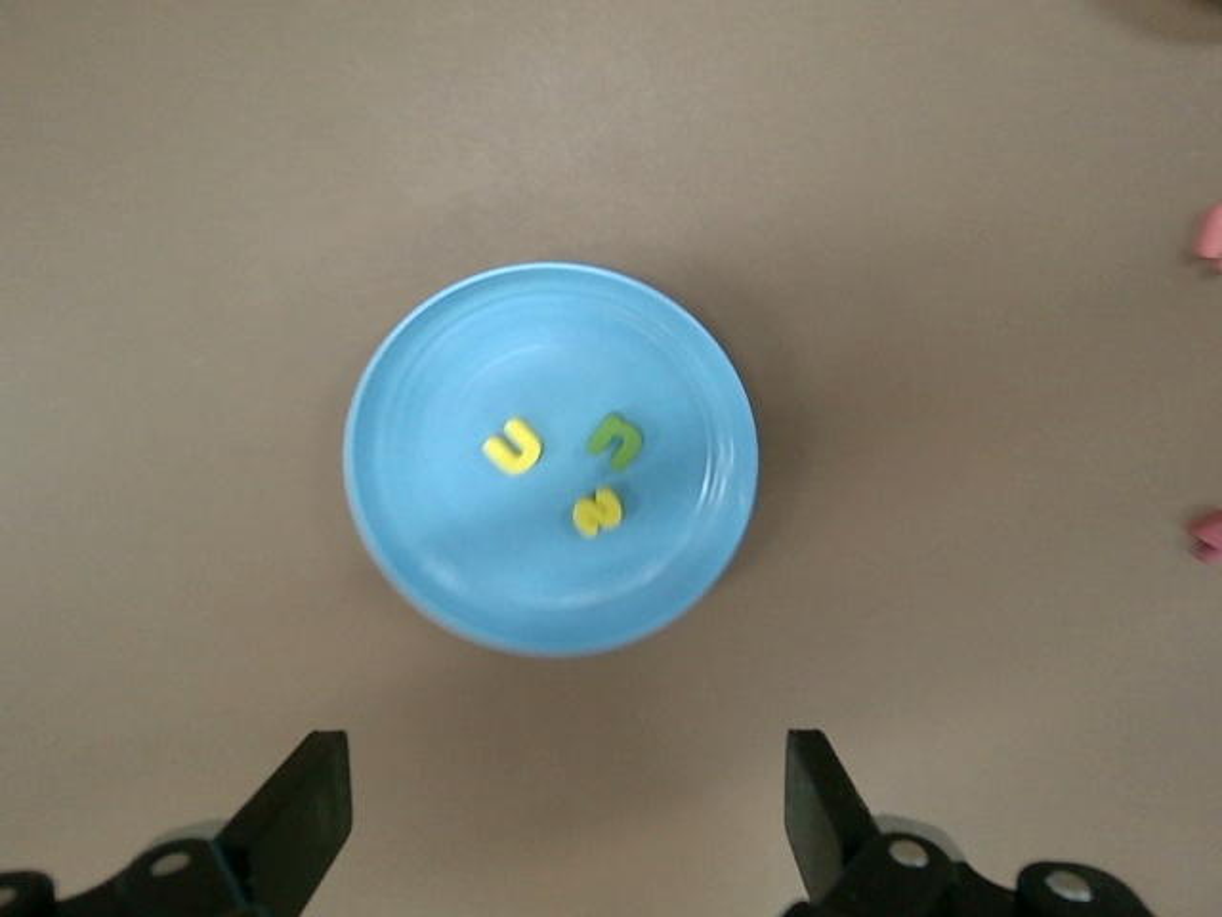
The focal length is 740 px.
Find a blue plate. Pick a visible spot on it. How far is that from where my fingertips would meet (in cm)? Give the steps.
Where the fingertips would meet: at (570, 746), depth ≈ 16.4 cm
Blue plate: at (548, 344), depth ≈ 35.8 cm
Ahead = object depth - fingertip depth = 35.8 - 16.4 = 19.4 cm
Right of the fingertips ≈ -2.2 cm
Down from the fingertips ≈ -12.1 cm
Distance = √(ahead² + right² + down²) = √(19.4² + (-2.2)² + (-12.1)²) = 23.0 cm
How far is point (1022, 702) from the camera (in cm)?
43.7
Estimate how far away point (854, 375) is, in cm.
37.5
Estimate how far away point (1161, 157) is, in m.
0.350
